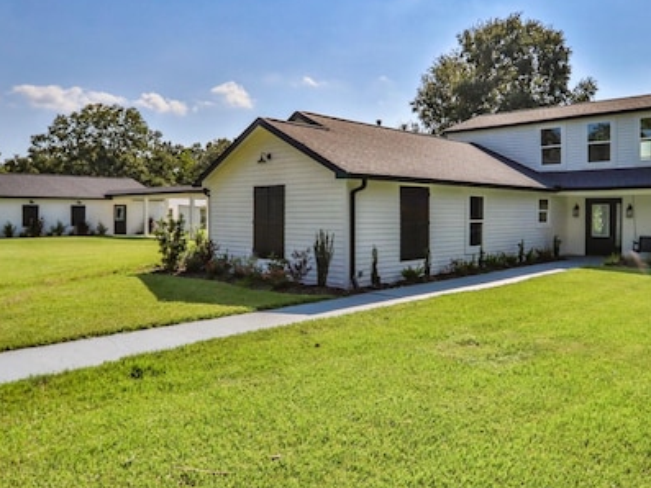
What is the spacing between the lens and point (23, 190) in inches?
1221

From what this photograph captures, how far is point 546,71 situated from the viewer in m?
37.8

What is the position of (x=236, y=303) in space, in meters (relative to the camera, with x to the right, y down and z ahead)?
(-1.54, 1.03, 9.15)

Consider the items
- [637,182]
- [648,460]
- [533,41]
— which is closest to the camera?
[648,460]

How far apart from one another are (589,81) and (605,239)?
26772 mm

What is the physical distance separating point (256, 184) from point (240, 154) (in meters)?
1.03

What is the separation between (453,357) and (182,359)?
2.98 m

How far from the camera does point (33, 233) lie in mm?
30805

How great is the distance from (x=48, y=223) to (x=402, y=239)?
1068 inches

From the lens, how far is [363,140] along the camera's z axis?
1379 cm

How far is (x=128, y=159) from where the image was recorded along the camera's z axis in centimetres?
5197

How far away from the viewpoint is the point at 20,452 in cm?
363

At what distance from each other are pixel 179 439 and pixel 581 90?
42792 millimetres

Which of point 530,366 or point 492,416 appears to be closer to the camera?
point 492,416

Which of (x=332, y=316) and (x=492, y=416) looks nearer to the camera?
(x=492, y=416)

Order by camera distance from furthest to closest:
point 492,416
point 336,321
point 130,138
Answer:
point 130,138 → point 336,321 → point 492,416

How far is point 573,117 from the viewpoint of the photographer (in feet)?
59.9

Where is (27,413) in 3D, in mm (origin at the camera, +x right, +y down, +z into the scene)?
(-2448, 1385, 4380)

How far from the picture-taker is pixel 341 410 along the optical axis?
429 centimetres

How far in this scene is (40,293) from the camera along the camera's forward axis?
10138 mm

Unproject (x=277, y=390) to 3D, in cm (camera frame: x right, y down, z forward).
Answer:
(-43, 132, 476)

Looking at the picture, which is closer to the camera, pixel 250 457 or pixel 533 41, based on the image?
pixel 250 457

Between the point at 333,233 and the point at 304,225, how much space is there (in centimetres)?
100
